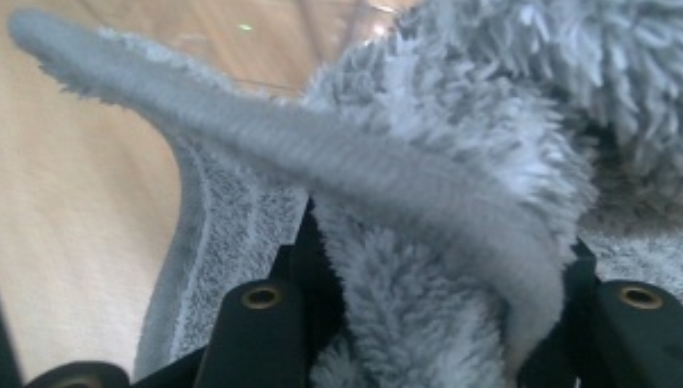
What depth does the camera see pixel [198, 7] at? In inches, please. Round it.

8

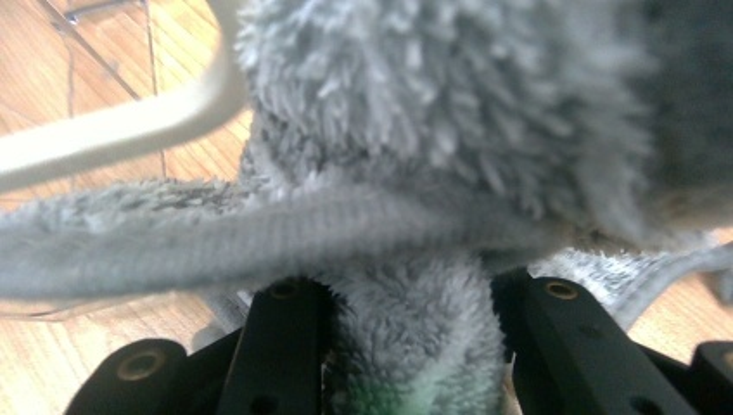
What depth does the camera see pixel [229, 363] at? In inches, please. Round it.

3

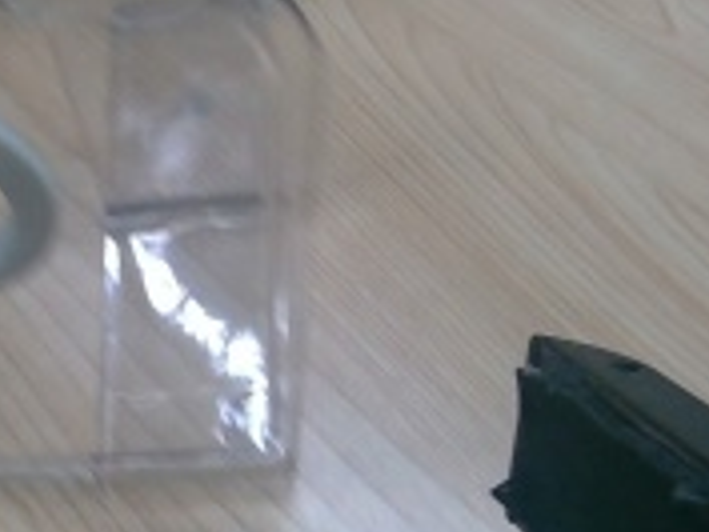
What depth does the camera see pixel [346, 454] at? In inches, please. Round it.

8

